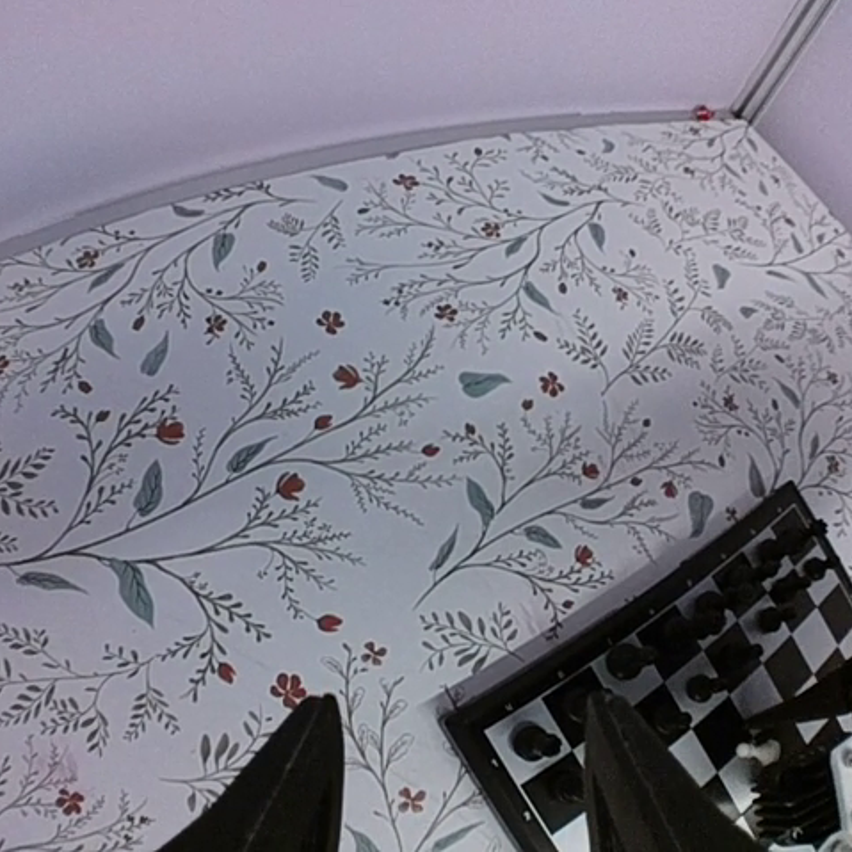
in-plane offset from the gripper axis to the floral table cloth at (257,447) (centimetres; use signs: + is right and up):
-11.1, -6.2
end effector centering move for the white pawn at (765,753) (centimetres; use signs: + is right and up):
16.5, -19.5
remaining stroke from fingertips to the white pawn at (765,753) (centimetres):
10.2
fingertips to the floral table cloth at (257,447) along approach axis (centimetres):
21.3
